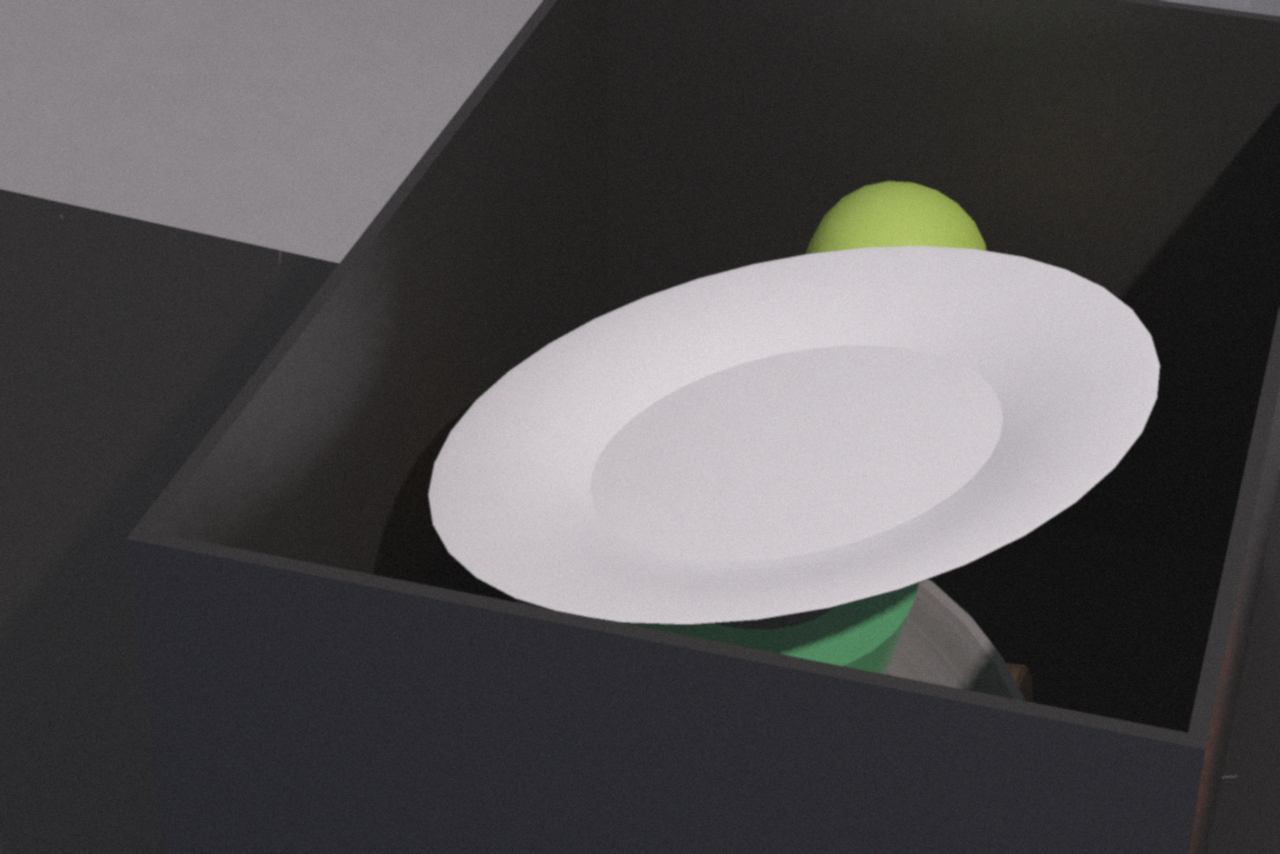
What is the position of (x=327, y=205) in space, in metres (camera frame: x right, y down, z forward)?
(-0.333, -0.236, 2.950)

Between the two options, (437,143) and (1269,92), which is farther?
(1269,92)

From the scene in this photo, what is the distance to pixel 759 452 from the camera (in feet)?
2.597

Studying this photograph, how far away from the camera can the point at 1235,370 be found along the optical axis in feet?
3.240

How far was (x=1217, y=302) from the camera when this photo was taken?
3.198 ft

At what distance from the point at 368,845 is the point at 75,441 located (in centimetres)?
43.1

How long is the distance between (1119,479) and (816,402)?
252mm

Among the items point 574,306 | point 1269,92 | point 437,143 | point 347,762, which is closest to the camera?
point 347,762

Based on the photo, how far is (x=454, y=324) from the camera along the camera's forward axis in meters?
0.874

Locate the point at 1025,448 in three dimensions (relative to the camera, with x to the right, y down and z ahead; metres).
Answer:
(0.105, 0.006, 0.752)

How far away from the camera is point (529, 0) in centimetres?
337.3

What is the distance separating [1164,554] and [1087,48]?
0.670ft

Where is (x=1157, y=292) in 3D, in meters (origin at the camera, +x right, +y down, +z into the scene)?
(0.183, -0.048, 0.980)

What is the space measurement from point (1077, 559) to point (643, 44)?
25.0 cm

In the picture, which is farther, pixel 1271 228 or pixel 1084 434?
pixel 1271 228

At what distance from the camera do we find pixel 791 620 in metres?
0.872

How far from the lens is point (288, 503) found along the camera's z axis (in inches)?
29.90

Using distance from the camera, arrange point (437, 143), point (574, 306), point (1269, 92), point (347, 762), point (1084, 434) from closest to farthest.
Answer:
point (347, 762) < point (1084, 434) < point (437, 143) < point (1269, 92) < point (574, 306)

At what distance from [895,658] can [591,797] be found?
21.2cm

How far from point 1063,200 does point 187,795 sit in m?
0.410

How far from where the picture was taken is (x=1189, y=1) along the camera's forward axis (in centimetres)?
297.2

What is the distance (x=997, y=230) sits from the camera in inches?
38.79

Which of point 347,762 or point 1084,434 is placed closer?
point 347,762
